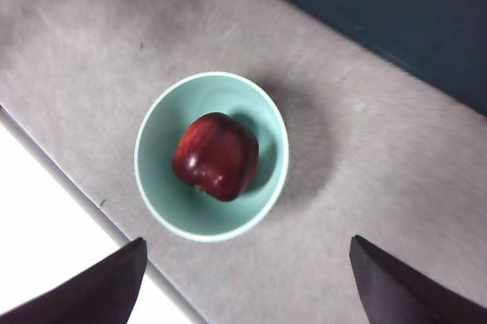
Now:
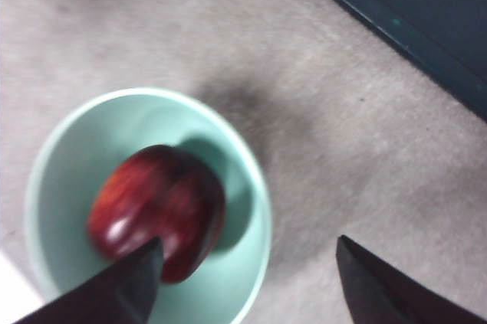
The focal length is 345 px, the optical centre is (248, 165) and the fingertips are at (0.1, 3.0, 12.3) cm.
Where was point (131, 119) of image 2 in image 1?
[196, 102]
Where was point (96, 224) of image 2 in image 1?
[177, 157]
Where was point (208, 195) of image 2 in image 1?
[246, 140]
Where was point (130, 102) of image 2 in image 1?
[195, 88]
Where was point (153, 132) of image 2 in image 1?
[210, 109]
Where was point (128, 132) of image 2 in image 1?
[194, 112]
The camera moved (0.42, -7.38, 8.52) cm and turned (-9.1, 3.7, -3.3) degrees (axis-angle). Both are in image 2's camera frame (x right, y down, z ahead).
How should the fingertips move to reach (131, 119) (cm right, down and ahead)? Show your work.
In image 1: (196, 102)
Lens distortion: small
With the camera's turn undone = (196, 102) rotated by (9.1, -3.7, 3.3) degrees = (176, 38)
Shift in y = 38 - 119 = -81 px
Pixels from centre = 38 - 165 = -127 px
Depth = (focal length * move down - pixels from centre * move ahead) / shift = (345 * (-7.38) - (-127) * 8.52) / (-81) = (-2546.1 - (-1082.04)) / (-81) = -1464.06 / (-81) = 18.1 cm
Right of the camera = (x - centre x) * depth / focal length = (131 - 248) * 18.1 / 345 = -6.1 cm
Down from the camera = (y - centre y) * depth / focal length = (119 - 165) * 18.1 / 345 = -2.4 cm
Offset = (right, down, depth) - fingertips = (-6.1, -2.4, 18.1) - (0.1, 3.0, 12.3) = (-6.2, -5.4, 5.8) cm
Is that point where the fingertips would close? no
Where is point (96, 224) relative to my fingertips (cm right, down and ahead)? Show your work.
In image 1: (177, 157)
Lens distortion: small
With the camera's turn undone = (177, 157) rotated by (9.1, -3.7, 3.3) degrees = (154, 96)
Shift in y = 96 - 224 = -128 px
Pixels from centre = 96 - 165 = -69 px
Depth = (focal length * move down - pixels from centre * move ahead) / shift = (345 * (-7.38) - (-69) * 8.52) / (-128) = (-2546.1 - (-587.88)) / (-128) = -1958.22 / (-128) = 15.3 cm
Right of the camera = (x - centre x) * depth / focal length = (96 - 248) * 15.3 / 345 = -6.7 cm
Down from the camera = (y - centre y) * depth / focal length = (224 - 165) * 15.3 / 345 = 2.6 cm
Offset = (right, down, depth) - fingertips = (-6.7, 2.6, 15.3) - (0.1, 3.0, 12.3) = (-6.8, -0.4, 3.0) cm
Is that point where the fingertips would close? no
